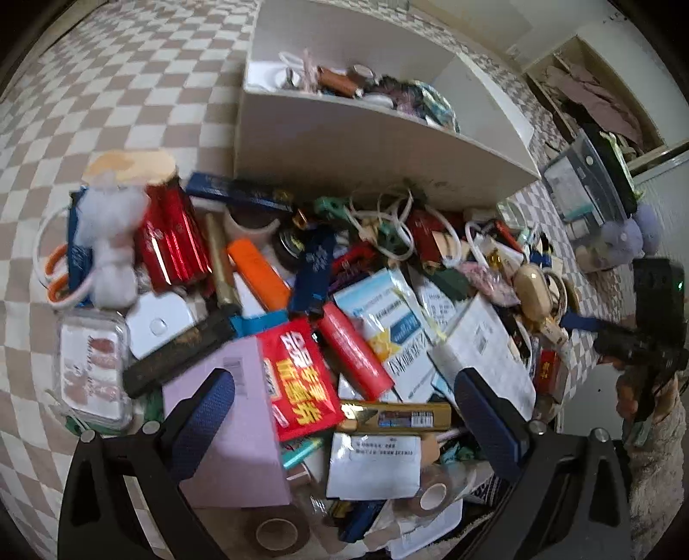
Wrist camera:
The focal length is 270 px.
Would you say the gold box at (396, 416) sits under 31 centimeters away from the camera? Yes
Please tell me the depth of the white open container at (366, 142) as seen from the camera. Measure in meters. It's roughly 0.158 meters from the lens.
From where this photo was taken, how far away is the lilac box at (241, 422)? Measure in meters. 0.121 meters or so.
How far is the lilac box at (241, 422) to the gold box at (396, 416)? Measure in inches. Looks like 3.5 inches.
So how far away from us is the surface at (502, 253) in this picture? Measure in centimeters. 26.0 centimeters or so.
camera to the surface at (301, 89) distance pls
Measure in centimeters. The surface at (301, 89) sits about 22.9 centimeters away.
